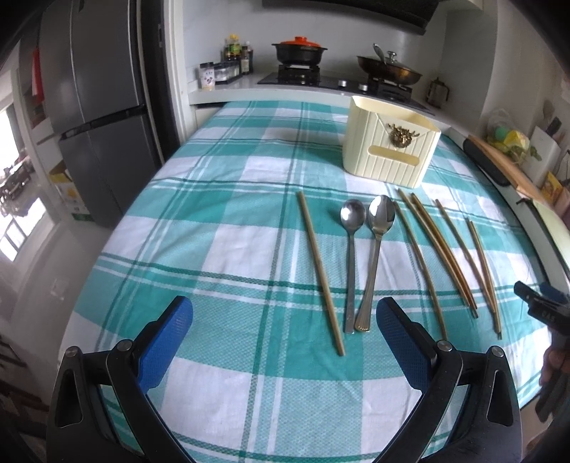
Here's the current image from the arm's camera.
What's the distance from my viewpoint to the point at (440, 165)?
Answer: 0.452 metres
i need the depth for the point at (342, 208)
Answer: 0.289 metres
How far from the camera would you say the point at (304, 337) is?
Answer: 0.190 metres
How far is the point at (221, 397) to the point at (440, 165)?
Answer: 0.649 metres
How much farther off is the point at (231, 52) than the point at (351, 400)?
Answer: 0.663 metres
